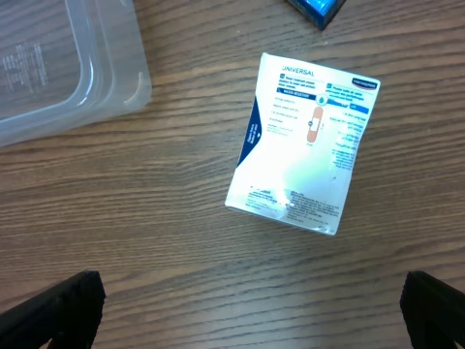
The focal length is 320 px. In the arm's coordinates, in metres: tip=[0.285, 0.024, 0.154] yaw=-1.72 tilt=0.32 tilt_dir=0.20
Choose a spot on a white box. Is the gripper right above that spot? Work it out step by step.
White box: at (314, 98)
Spot straight below the gripper: (268, 201)
Gap right in the picture ≈ 0.029 m
Gap up in the picture ≈ 0.069 m
Picture right, in the arm's axes = (cos(yaw), sin(yaw)) = (cos(-1.72), sin(-1.72)) = (-0.149, -0.989)
Picture up, in the arm's axes = (-sin(yaw), cos(yaw)) = (0.989, -0.149)
Move = gap right * picture right + gap up * picture up = 0.029 * (-0.149, -0.989) + 0.069 * (0.989, -0.149) = (0.064, -0.039) m
Target = tip + move = (0.285, 0.024) + (0.064, -0.039) = (0.349, -0.015) m
Length of the move = sqrt(0.064^2 + (-0.039)^2) = 0.075 m
Lined up (within 0.02 m)? 0.075 >= 0.02, so no
